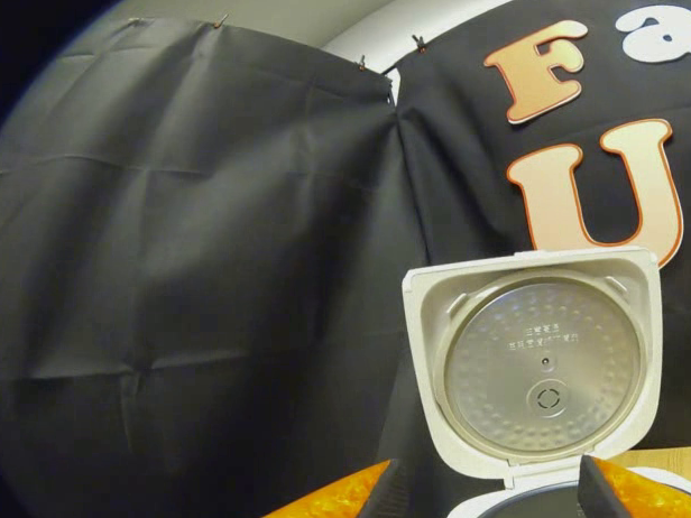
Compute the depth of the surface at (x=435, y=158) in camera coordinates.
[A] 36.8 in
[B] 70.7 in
[A] 36.8 in

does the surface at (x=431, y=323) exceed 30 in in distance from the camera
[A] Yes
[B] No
[B] No

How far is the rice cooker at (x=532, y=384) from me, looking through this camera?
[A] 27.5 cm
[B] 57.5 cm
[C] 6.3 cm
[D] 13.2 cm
[A] 27.5 cm

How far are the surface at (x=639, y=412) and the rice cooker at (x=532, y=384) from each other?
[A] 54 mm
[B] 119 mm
[B] 119 mm

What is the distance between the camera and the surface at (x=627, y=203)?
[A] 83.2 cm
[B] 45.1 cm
[B] 45.1 cm

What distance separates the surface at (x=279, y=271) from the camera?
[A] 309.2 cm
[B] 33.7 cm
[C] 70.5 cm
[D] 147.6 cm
[C] 70.5 cm

